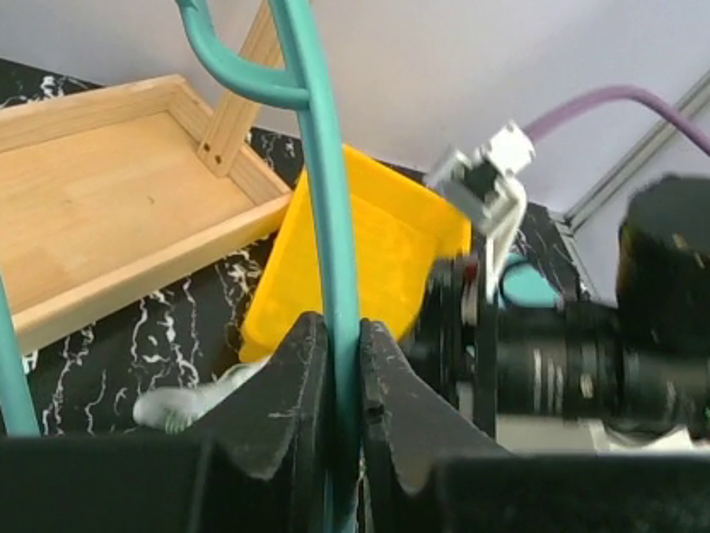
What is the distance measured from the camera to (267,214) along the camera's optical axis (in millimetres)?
760

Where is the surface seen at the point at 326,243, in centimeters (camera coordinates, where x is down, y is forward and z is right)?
(-0.4, 12.4, -0.5)

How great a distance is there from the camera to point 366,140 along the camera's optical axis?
1011mm

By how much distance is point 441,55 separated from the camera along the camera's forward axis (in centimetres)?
91.1

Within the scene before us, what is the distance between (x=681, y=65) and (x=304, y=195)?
64.2 cm

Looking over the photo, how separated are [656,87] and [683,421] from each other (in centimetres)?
88.5

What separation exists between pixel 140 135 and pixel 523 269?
592mm

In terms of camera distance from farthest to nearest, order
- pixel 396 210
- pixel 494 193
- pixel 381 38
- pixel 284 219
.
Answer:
pixel 396 210, pixel 381 38, pixel 284 219, pixel 494 193

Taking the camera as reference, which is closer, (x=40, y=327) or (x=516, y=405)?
(x=516, y=405)

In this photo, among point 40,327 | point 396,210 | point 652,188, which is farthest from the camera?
point 396,210

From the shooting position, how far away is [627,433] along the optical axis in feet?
1.017

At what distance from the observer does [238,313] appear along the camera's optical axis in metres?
0.720

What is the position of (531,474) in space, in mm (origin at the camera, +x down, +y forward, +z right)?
(11, 35, 9)

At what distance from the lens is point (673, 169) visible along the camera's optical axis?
108.3 cm

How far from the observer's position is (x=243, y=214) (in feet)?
2.438

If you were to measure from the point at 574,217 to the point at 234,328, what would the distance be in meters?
0.768

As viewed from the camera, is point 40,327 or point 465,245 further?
point 465,245

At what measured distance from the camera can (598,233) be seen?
1.191m

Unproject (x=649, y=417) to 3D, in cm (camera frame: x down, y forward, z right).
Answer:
(6.7, 29.6, 13.1)

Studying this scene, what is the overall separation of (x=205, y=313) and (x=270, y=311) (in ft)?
0.243

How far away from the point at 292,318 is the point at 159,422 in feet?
0.687

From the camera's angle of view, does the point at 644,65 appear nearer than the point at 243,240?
No

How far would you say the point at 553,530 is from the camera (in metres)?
0.032
